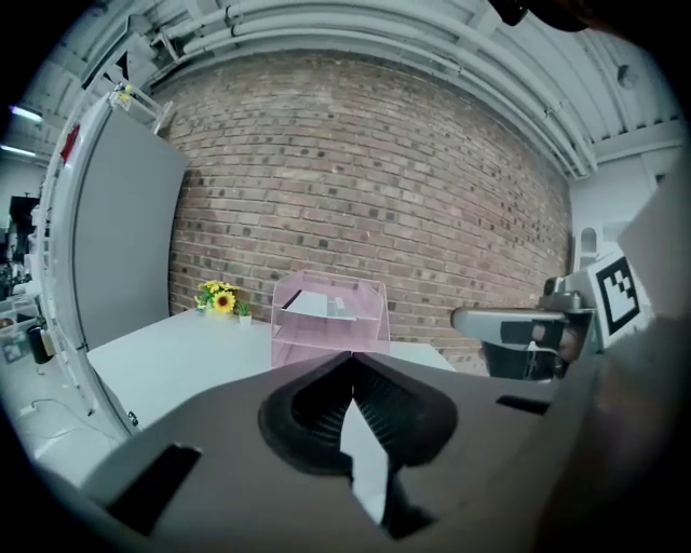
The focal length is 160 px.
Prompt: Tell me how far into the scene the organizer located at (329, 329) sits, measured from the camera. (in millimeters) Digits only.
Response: 377

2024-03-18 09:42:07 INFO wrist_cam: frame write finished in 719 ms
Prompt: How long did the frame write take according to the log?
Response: 719 ms

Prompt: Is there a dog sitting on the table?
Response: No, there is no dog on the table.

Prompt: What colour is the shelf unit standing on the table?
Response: Pink

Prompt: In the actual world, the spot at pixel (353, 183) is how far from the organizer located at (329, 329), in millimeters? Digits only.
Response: 612

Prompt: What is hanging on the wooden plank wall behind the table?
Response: The wall behind the table is made of brick, not wooden planks, and nothing seems to be hanging on it.

